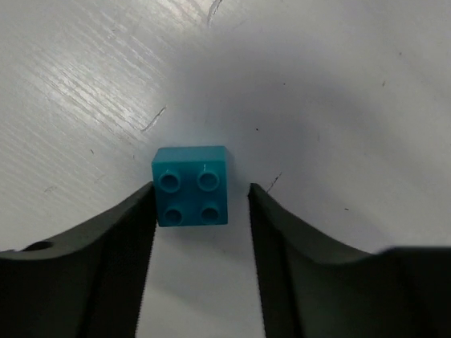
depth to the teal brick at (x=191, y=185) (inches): 5.2
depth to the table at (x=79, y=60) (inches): 5.4
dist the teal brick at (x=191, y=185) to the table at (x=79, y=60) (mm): 73
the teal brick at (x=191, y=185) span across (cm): 3.0
